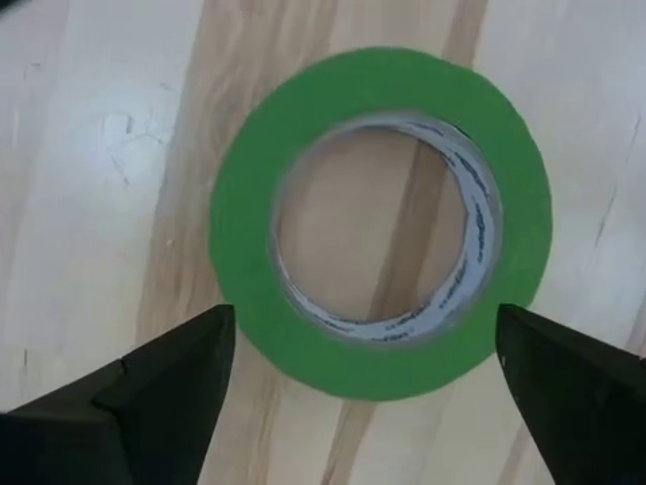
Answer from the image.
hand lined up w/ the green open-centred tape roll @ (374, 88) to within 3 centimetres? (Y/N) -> N
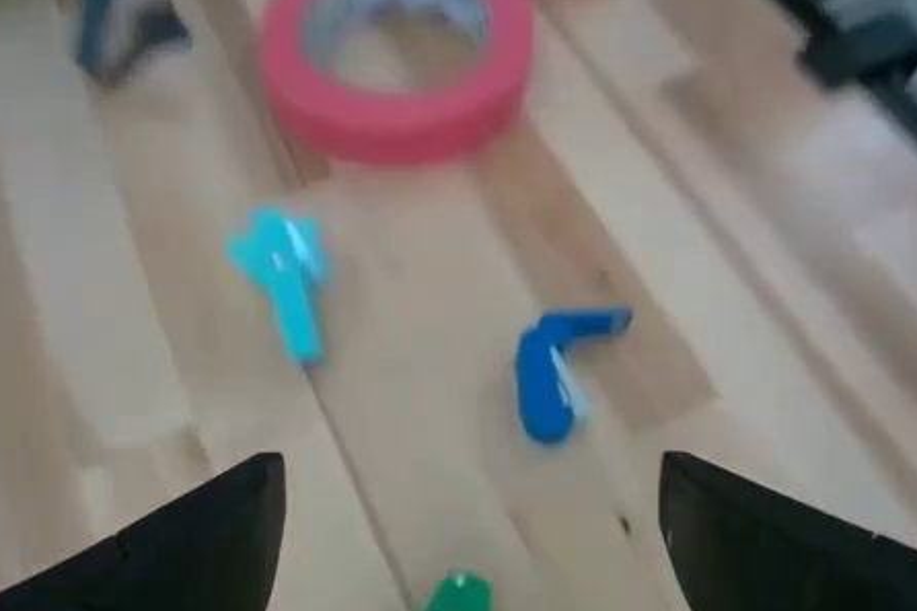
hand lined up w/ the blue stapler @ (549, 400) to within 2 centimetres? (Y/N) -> N
